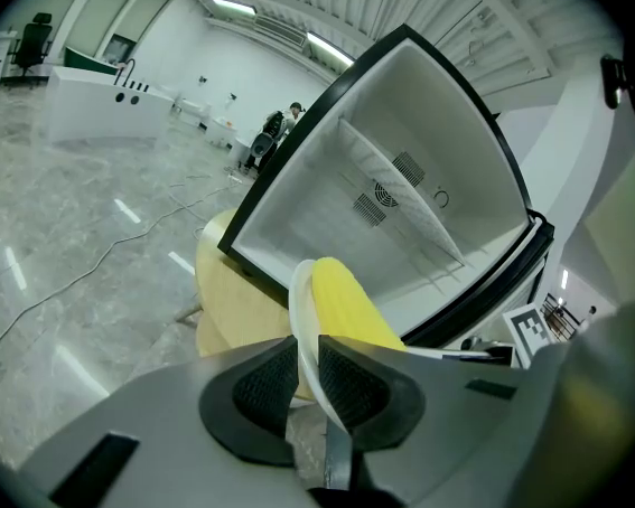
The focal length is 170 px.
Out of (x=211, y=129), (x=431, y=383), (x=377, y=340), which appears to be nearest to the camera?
(x=431, y=383)

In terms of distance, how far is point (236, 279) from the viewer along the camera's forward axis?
285 millimetres

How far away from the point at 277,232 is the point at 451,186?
1.550ft

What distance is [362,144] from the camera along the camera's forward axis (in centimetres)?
23.7

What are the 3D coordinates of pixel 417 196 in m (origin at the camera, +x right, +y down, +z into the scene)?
(0.160, -0.092, 0.245)

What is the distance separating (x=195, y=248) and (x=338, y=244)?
3.552 ft

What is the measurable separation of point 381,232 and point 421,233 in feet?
0.387

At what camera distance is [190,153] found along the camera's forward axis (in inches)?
72.22

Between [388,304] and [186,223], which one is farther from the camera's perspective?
[186,223]

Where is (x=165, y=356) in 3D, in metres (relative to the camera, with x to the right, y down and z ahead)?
(-0.673, 0.463, 0.516)

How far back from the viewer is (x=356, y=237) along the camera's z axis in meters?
0.463

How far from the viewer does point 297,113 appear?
2547 millimetres

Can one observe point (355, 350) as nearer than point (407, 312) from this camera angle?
Yes

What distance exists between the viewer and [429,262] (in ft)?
1.246

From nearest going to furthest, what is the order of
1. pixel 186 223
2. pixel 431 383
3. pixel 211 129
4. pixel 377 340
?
pixel 431 383, pixel 377 340, pixel 186 223, pixel 211 129

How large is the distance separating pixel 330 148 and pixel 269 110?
3.917 metres

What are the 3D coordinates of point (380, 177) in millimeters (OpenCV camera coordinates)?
(131, -159, 327)

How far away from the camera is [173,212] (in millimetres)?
1064

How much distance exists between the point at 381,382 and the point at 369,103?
0.470m

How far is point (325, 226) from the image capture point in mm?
454

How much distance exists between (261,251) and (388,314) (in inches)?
12.97

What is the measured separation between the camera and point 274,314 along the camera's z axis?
29.0 cm

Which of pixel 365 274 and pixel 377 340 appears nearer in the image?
pixel 377 340
